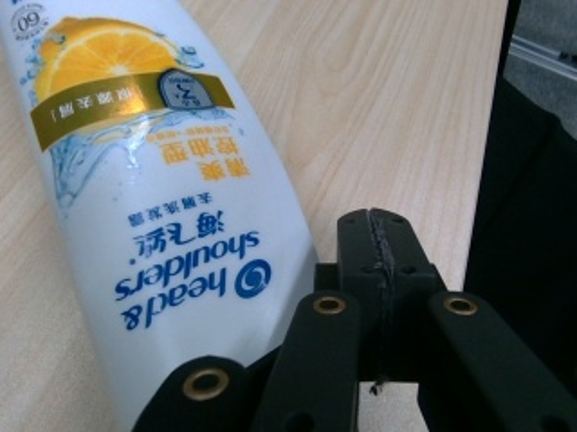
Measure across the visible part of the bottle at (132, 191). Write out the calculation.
Real size ≈ 5.7 cm
Edge pixels: (57, 215), (272, 147)
Size in pixels = √((272 - 57)² + (215 - 147)²) = 225 px
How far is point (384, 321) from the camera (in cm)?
7.9
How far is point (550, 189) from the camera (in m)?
0.255
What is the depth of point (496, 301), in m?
0.231
